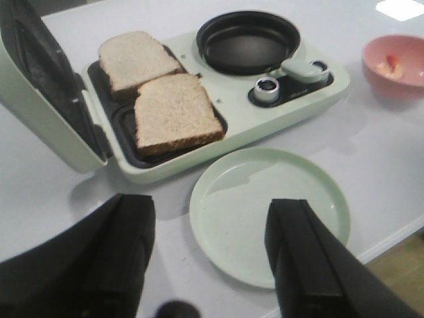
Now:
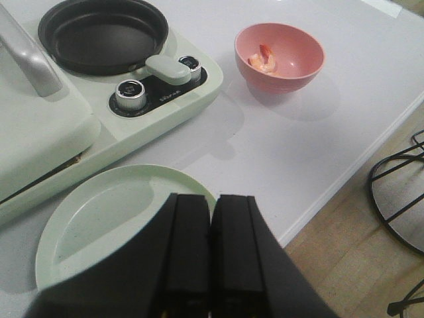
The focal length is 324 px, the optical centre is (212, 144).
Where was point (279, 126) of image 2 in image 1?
[404, 131]
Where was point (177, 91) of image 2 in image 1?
[306, 90]
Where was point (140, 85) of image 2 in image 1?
[275, 82]
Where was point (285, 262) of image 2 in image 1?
on the gripper
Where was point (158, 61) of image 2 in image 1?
[292, 64]
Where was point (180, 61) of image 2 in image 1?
[311, 64]
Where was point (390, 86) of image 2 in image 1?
out of view
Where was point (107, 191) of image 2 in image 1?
[240, 166]
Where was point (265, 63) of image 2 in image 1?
[392, 72]
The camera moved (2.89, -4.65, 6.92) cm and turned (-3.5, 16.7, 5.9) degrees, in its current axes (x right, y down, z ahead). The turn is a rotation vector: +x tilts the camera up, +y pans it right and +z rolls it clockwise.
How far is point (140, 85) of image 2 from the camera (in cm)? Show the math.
Same point in image 1: (275, 82)
Lens distortion: small
Without the rotation = (275, 82) rotated by (3.5, -16.7, -5.9) degrees = (172, 61)
Disparity in x = 172 − 140 = 32 px
Pixels from centre = 172 − 212 = -40 px
Depth = (focal length × move right − pixels from centre × move ahead) ÷ disparity = (324 × 2.89 − (-40) × 6.92) ÷ 32 = (936.36 − (-276.8)) ÷ 32 = 1213.16 ÷ 32 = 37.9 cm
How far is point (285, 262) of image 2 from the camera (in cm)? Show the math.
Same point in image 1: it moves with the camera, so can't triangulate
Depth ≈ 8.0 cm
